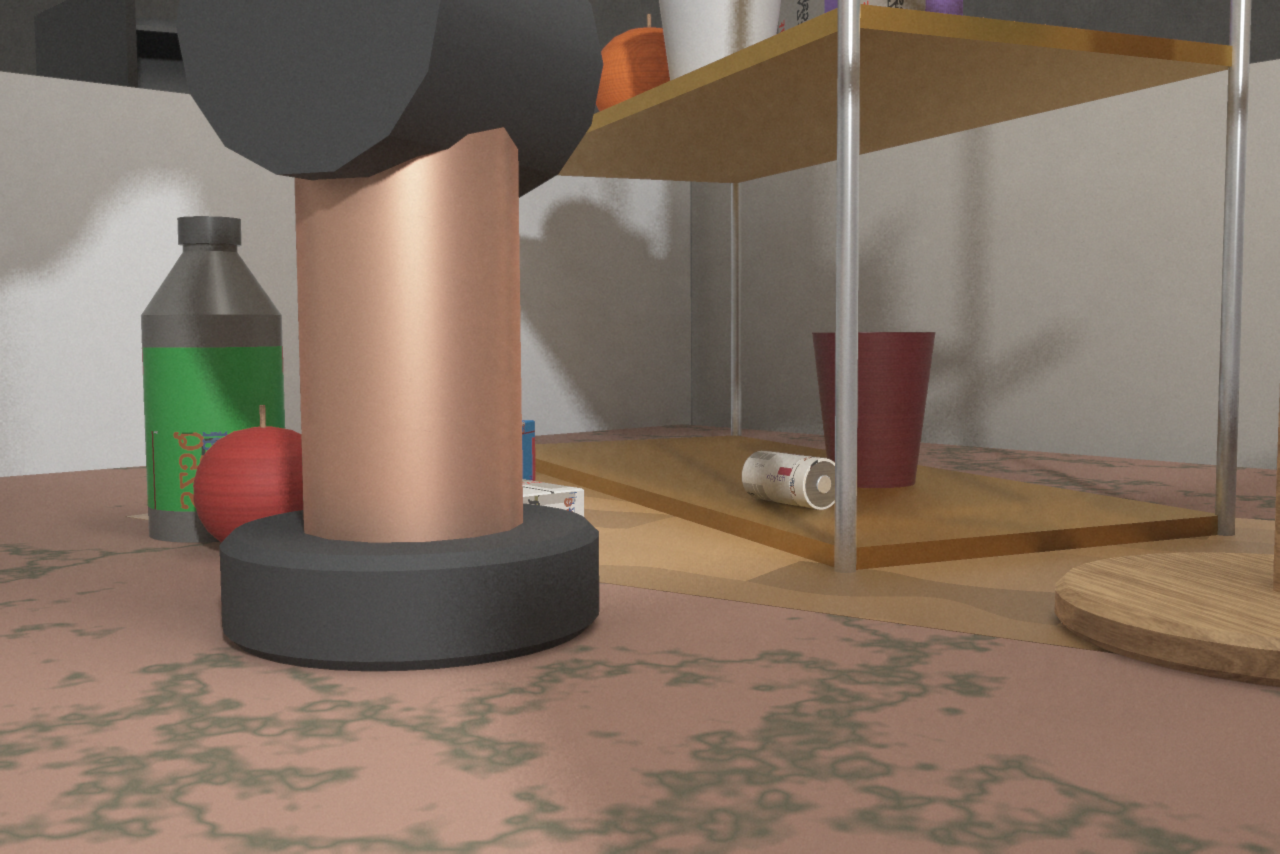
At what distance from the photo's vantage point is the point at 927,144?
3.632ft

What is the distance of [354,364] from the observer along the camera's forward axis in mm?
392

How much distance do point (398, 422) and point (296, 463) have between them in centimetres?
18.3

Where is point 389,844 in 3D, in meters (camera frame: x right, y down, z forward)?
(-0.050, 0.083, 0.249)

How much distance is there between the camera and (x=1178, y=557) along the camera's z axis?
0.47m

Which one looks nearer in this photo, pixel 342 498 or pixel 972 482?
pixel 342 498

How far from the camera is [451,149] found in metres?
0.39

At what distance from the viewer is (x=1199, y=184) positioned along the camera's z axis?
93.1 centimetres

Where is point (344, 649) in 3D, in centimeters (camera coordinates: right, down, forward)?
(-8.7, 6.6, 37.1)

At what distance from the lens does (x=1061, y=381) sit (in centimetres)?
102.4

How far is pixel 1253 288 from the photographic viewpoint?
907 millimetres

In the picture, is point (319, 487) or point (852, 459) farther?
point (852, 459)

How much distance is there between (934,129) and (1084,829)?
0.59m

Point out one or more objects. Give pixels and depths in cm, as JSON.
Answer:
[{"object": "bottle", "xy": [204, 367], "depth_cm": 59.6}, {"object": "cup", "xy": [881, 402], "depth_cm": 70.5}]

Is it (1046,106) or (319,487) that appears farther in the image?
(1046,106)

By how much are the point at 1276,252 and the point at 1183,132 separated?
0.12m

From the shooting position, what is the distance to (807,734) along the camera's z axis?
314mm

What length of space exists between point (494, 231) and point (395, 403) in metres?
0.06
